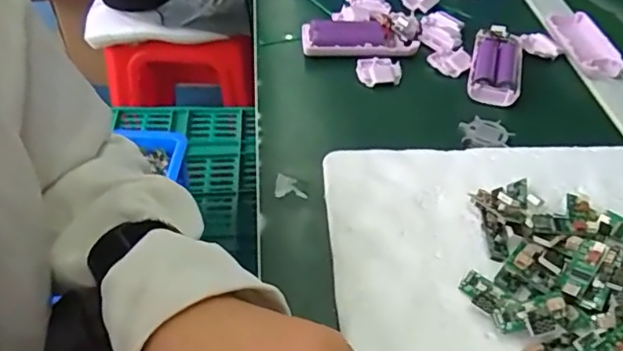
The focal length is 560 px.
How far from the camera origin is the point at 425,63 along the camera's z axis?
519 millimetres

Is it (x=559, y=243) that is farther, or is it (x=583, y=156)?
(x=583, y=156)

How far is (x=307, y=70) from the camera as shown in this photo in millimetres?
514

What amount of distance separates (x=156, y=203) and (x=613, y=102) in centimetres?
39.9

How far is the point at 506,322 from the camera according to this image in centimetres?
29.2

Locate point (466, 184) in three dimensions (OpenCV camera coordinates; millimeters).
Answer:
(106, 7, 377)

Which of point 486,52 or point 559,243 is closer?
point 559,243

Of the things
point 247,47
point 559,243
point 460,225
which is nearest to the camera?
point 559,243

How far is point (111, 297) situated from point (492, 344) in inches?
7.70

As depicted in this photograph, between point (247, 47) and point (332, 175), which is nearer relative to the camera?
point (332, 175)

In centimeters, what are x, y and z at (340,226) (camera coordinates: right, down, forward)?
(1.9, 3.3, 35.8)

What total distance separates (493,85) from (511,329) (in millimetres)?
243

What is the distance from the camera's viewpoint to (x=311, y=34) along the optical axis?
1.712ft

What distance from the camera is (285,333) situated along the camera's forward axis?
0.734 ft

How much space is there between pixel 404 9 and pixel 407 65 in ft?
0.34

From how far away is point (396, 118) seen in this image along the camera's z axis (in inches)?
18.78

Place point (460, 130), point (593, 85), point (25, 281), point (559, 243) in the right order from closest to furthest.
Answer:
point (25, 281)
point (559, 243)
point (460, 130)
point (593, 85)

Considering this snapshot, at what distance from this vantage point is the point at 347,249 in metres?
0.34

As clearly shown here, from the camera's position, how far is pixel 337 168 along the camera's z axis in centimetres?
40.0

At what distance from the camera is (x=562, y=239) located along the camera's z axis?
322 mm

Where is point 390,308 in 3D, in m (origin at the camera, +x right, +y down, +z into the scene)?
(0.045, 0.075, 0.307)

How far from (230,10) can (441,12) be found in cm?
50.3

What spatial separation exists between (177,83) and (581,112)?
126.4 centimetres
